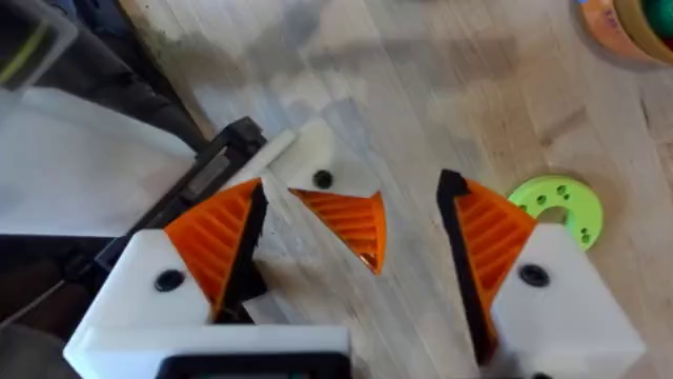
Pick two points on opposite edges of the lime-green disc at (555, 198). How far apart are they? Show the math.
Actual size ~ 8.2 cm
Opposite edges: (527, 180), (601, 228)
Size in the image = sqrt((601 - 527)**2 + (228 - 180)**2) = 88 px
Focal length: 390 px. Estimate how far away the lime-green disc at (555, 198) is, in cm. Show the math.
Distance = focal length * actual size / size in the image = 390 * 8.2 / 88 = 36.3 cm
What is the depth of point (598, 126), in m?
0.357
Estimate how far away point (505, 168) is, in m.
0.374
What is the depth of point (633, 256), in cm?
38.9
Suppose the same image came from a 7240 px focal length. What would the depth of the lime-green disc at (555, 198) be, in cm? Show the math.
Distance = focal length * actual size / size in the image = 7240 * 8.2 / 88 = 674.6 cm
